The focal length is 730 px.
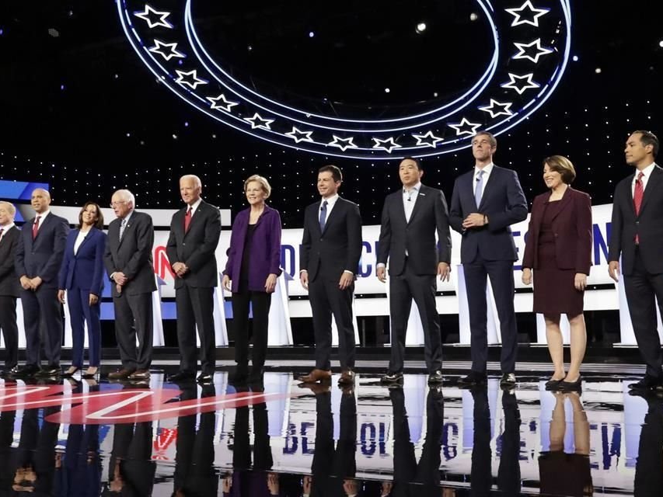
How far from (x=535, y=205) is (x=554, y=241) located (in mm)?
270

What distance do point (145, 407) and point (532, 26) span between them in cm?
650

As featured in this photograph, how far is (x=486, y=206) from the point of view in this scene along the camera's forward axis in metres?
4.52

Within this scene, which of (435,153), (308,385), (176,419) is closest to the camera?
(176,419)

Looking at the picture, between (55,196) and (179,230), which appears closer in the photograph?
(179,230)

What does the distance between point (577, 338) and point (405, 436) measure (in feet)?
6.90

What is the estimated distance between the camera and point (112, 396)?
4.10m

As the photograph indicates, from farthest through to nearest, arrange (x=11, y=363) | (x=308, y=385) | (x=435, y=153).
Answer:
(x=435, y=153) → (x=11, y=363) → (x=308, y=385)

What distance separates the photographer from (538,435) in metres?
2.57

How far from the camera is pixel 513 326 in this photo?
4.40m

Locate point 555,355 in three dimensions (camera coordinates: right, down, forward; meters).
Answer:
(1.33, 0.63, 4.36)

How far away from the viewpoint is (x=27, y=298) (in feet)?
19.6

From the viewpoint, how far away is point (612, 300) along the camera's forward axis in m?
7.92

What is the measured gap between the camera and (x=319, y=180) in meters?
5.01

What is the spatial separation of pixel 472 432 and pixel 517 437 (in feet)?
0.56

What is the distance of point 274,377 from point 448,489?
3.65 meters

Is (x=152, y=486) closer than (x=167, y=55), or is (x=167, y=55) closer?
(x=152, y=486)

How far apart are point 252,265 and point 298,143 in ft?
19.0

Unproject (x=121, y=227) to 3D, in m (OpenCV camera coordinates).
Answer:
(-1.58, -0.16, 5.50)

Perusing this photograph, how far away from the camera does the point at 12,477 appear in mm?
2027

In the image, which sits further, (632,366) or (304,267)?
(632,366)

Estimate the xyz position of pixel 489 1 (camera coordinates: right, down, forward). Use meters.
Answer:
(1.72, -2.70, 8.03)

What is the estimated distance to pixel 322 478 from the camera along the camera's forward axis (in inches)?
77.2
